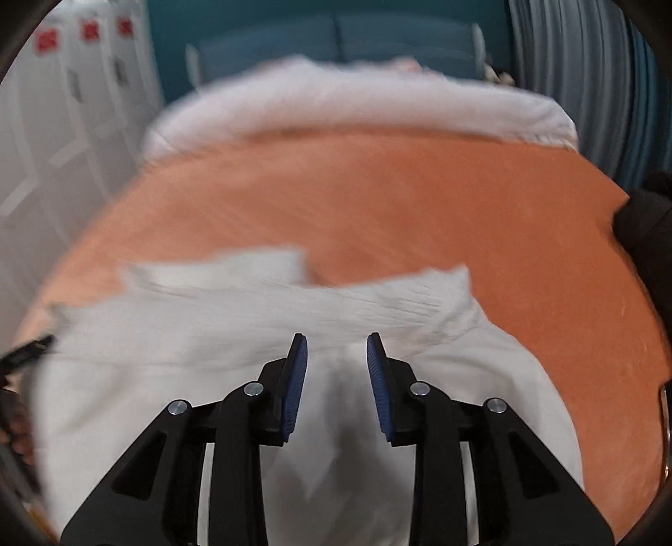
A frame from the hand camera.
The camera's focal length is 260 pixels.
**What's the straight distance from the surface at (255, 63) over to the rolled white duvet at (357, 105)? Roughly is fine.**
Looks like 111 cm.

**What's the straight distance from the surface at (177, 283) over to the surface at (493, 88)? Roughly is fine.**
Looks like 98 cm.

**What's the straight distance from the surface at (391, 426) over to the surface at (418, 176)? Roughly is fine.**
Looks like 43 cm.

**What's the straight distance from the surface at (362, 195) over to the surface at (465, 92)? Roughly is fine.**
Looks like 58 cm.

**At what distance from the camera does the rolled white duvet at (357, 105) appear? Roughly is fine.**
Roughly 63 cm.

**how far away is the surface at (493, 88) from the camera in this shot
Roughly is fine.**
Roughly 57 cm from the viewpoint.

